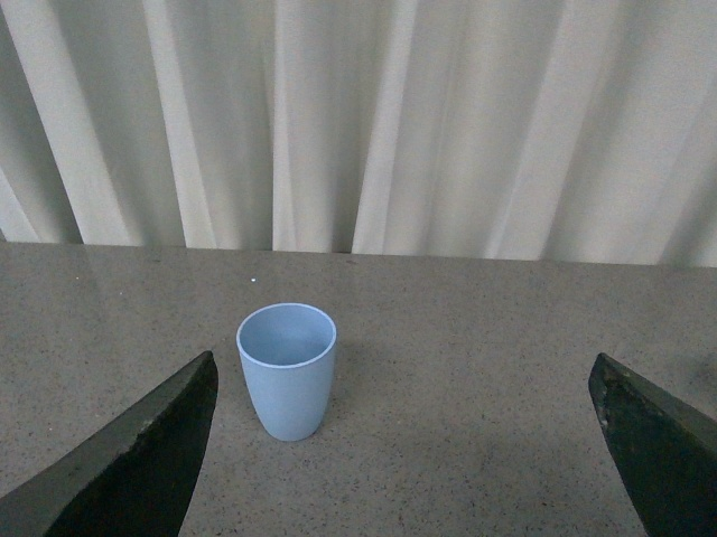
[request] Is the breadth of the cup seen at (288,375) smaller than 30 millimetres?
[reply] no
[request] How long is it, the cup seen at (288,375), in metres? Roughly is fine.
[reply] 0.12 metres
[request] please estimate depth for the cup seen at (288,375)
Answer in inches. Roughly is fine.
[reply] 13 inches
